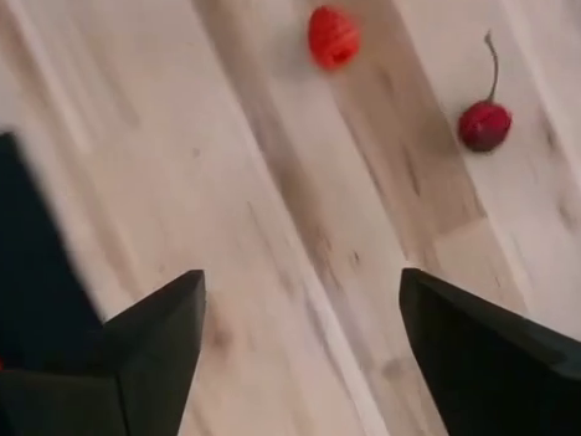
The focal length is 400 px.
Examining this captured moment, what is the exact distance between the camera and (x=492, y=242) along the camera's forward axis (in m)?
0.20

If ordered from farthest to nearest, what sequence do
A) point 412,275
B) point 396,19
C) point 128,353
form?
point 396,19
point 412,275
point 128,353

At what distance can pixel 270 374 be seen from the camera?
211 mm

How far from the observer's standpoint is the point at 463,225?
0.661 feet

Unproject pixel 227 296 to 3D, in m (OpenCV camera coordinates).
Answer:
(-0.033, 0.041, 0.209)

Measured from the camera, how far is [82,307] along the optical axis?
208 mm

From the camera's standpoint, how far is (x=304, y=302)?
0.21m

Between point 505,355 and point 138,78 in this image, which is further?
point 138,78

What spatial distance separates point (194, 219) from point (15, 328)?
112 mm

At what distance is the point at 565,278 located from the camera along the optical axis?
0.20 metres

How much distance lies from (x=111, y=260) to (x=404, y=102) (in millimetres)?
170

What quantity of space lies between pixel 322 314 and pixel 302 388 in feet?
0.13

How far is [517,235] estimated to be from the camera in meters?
0.20

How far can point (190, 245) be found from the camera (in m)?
0.21

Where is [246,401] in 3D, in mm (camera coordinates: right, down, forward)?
(-24, 98, 213)

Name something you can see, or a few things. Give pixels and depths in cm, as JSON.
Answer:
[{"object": "dark red cherry", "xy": [484, 123], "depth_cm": 18.4}, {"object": "small red berry", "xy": [333, 37], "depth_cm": 18.0}]

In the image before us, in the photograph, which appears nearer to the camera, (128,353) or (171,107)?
(128,353)

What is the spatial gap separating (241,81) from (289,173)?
0.170 ft
